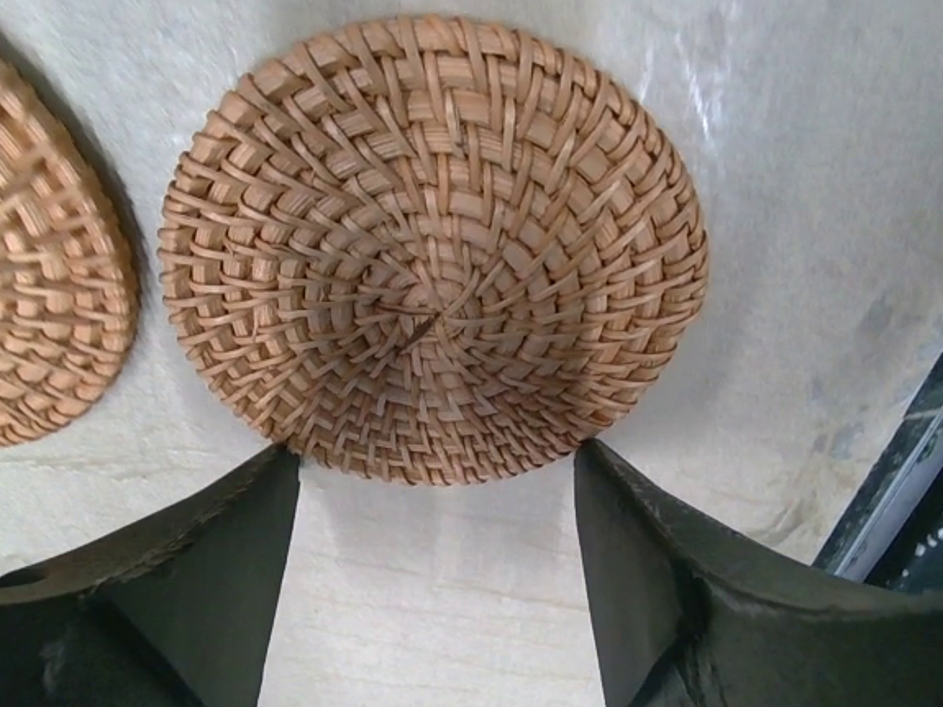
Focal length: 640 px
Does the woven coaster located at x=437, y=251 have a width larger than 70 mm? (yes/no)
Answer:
yes
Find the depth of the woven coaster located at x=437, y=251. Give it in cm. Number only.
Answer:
11.1
